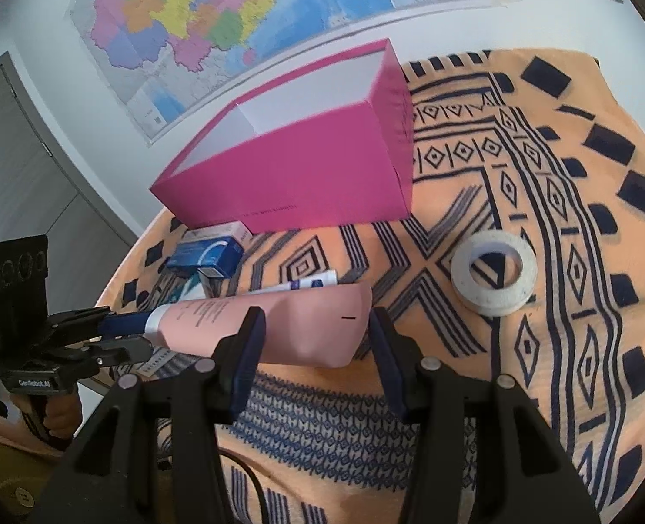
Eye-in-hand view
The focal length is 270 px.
Input: Please tell me the depth of the point at column 278, row 402 as seen from the camera. Roughly is fine. Tell me briefly.
Output: It's about 15 centimetres away.
Input: Tell me the distance from the camera to the point at column 269, row 158. Roughly is fine. Tell me briefly.
Output: Its depth is about 19 centimetres.
Input: Less than 5 centimetres from the camera: is that where the point at column 384, row 342 is?
Output: no
Input: Please tell me the depth of the point at column 94, row 240 as seen from the camera. Roughly is fine. Tell me briefly.
Output: Roughly 103 centimetres from the viewpoint.
Input: Give me the direct distance from the point at column 94, row 240 to the point at column 154, row 312. Roughly is fine. Tell me briefly.
Output: ~137 centimetres
Input: What's the distance to the point at column 154, row 312 from the camera position? Roughly is fine. Tell me briefly.
Output: About 18 centimetres.
